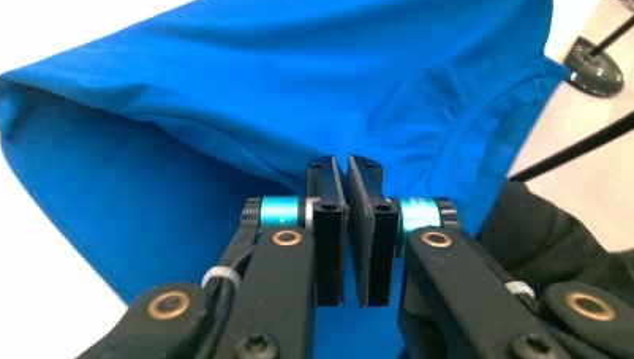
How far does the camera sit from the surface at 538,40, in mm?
About 239 millimeters
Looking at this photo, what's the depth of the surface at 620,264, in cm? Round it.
About 34 centimeters
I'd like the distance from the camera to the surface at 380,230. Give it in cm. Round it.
About 8 centimeters
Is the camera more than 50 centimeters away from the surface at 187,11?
No
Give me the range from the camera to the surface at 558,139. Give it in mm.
About 1377 millimeters
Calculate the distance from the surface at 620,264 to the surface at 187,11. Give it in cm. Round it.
About 44 centimeters
